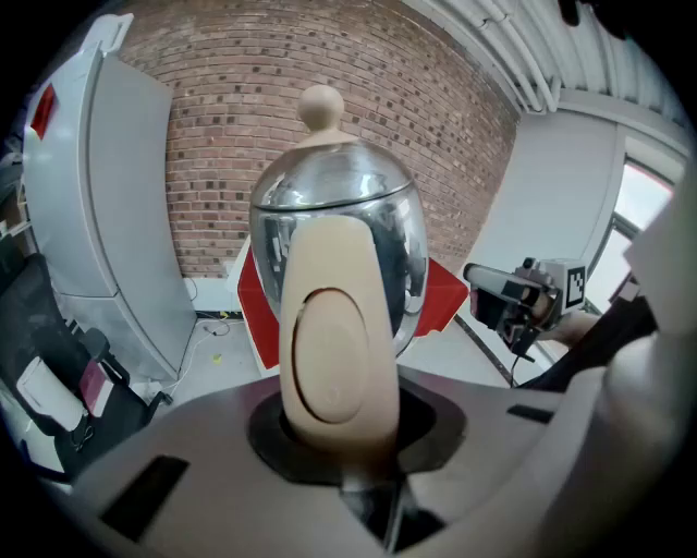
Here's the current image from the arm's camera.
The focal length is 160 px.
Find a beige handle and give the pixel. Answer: column 333, row 338
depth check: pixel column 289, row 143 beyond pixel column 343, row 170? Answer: yes
